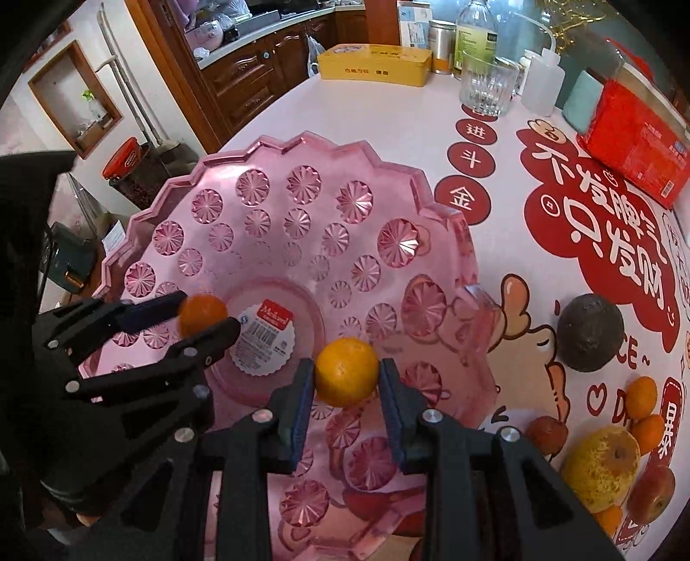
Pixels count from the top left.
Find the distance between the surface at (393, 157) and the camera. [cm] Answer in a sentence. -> The distance from the camera to the surface at (393, 157) is 23.9 cm.
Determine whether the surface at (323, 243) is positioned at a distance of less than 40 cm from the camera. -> yes
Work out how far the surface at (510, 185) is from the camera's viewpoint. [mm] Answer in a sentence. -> The surface at (510, 185) sits 213 mm from the camera.
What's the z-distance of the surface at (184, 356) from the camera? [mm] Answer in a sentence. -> The z-distance from the camera to the surface at (184, 356) is 103 mm.
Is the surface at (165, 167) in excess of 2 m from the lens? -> no
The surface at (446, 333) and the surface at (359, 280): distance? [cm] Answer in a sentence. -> A string stretched from the surface at (446, 333) to the surface at (359, 280) would measure 7.1 cm.
